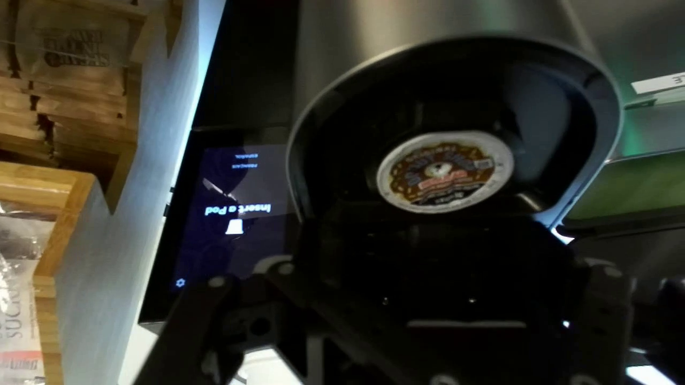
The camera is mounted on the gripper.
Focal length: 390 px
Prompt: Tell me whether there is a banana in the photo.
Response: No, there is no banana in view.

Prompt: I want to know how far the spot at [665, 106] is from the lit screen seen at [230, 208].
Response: Approximately 31.7 cm

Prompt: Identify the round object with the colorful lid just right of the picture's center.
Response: It is a single-serve coffee pod with a printed lid.

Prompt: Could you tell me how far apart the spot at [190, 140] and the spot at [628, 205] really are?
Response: Approximately 38.1 cm

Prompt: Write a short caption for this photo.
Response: A dark, upside-down view of a coffee machine with a round pod near its display and wooden compartments to the side.

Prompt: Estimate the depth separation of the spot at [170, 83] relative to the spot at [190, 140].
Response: Approximately 6.5 cm

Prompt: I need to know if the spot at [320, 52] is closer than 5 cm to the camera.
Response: No

